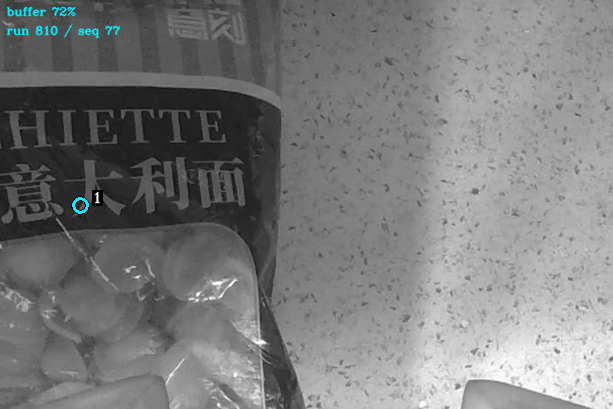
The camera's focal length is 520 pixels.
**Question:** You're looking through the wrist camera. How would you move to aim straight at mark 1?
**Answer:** Left by 6.7 cm and up by 0.8 cm

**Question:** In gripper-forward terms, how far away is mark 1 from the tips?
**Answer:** 6.5 cm

